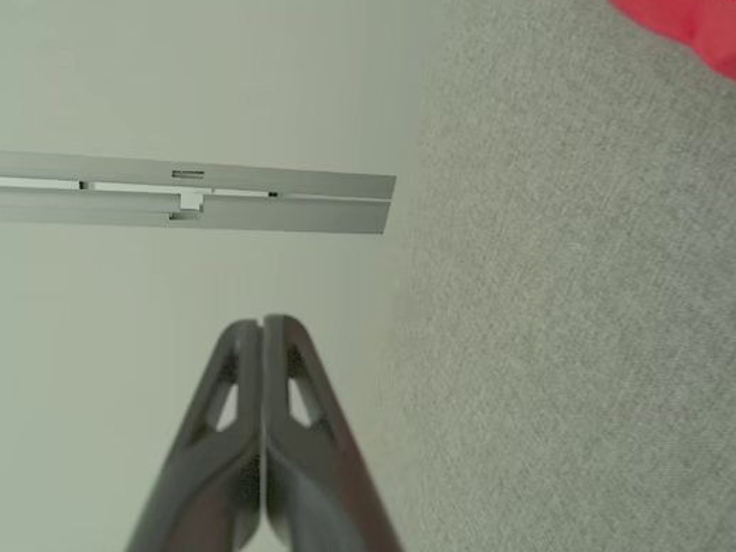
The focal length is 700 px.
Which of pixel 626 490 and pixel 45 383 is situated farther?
pixel 45 383

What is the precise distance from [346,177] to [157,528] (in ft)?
2.472

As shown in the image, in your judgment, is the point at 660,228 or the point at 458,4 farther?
the point at 458,4

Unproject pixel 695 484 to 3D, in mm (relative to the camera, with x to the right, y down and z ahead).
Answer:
(81, 53, 190)

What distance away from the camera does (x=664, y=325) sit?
203mm

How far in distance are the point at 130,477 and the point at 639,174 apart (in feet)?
3.036

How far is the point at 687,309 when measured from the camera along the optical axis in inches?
7.71

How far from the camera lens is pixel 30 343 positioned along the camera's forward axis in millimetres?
823

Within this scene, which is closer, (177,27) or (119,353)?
(177,27)

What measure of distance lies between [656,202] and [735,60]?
70mm

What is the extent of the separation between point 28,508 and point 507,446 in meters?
0.924

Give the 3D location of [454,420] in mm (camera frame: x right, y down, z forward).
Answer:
(37, 65, 322)

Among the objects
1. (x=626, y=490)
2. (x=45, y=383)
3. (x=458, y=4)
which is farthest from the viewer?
(x=45, y=383)

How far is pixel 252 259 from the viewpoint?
2.746 ft

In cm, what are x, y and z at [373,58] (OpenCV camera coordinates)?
(0.5, -22.7, 74.3)

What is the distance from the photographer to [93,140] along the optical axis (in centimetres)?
71.8

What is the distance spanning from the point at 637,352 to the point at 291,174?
2.029 ft

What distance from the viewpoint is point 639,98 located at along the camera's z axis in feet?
0.710

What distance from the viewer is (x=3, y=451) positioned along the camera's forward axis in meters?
0.895

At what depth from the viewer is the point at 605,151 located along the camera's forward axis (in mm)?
230

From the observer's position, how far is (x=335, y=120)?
770mm

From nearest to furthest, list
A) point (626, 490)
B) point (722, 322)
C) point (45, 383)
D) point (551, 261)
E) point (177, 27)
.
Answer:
point (722, 322) < point (626, 490) < point (551, 261) < point (177, 27) < point (45, 383)

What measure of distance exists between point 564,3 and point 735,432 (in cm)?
15.1
